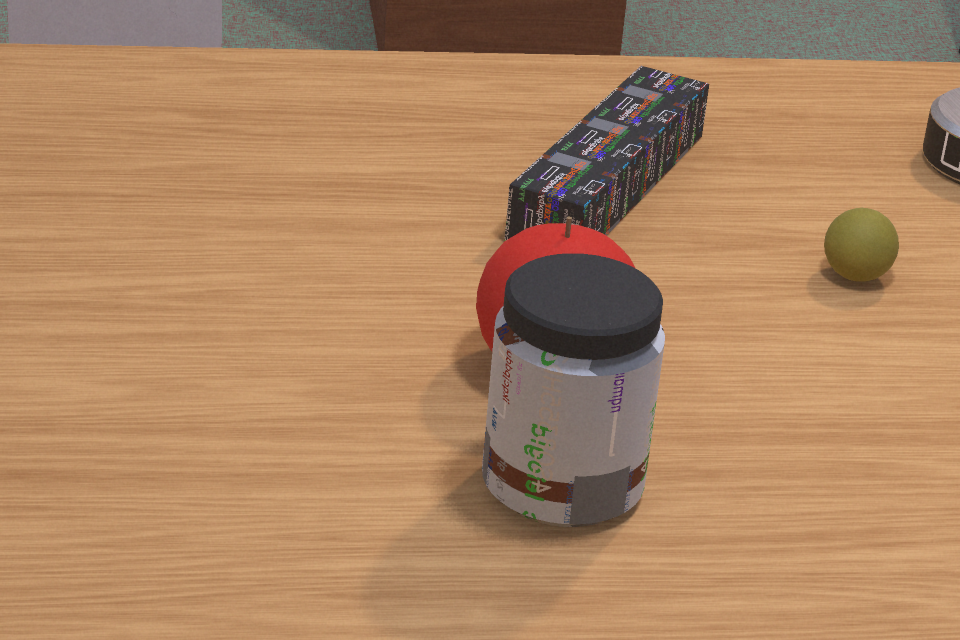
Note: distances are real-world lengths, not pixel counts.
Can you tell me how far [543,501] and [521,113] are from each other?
425mm

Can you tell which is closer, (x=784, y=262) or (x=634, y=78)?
(x=784, y=262)

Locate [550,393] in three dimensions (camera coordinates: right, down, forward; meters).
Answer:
(0.030, 0.031, 0.899)

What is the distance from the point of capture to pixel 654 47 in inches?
130.98

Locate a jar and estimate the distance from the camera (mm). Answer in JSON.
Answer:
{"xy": [573, 389], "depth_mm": 896}

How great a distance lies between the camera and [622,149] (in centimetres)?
118.4

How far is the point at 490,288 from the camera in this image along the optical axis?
1.011 meters

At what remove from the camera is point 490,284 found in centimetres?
101.2

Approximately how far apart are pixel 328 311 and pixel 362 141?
0.196m

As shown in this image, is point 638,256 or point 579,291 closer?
point 579,291

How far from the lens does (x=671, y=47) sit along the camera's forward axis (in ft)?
10.931

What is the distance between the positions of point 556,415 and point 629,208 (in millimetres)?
314

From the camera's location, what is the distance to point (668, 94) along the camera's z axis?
49.23 inches

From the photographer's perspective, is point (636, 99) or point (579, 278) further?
point (636, 99)

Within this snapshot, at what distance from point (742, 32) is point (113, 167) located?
2.323 m

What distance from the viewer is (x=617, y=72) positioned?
1.361 meters

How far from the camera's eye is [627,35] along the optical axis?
3360 millimetres

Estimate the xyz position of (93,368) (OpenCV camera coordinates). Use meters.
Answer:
(-0.186, 0.023, 1.022)

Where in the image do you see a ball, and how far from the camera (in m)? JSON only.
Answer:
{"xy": [861, 244], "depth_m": 1.124}
